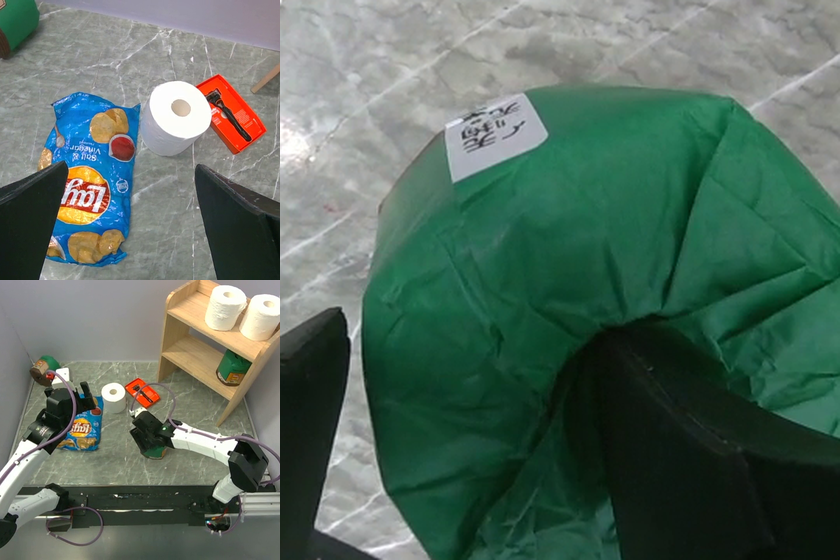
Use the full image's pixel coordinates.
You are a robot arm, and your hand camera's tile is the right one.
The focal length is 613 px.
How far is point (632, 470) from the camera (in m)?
0.099
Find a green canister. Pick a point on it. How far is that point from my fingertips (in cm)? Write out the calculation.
Where the fingertips would meet: pixel (466, 326), depth ≈ 14.9 cm
Green canister: pixel (632, 238), depth ≈ 10.9 cm
Ahead = object depth − fingertip depth = 10.9 − 14.9 = -4.0 cm
Right of the fingertips ≈ 3.1 cm
Down from the fingertips ≈ -2.1 cm
Straight-line distance = √(ahead² + right² + down²) = √((-4.0)² + 3.1² + (-2.1)²) = 5.5 cm
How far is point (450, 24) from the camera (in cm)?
20.2
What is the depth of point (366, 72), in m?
0.206
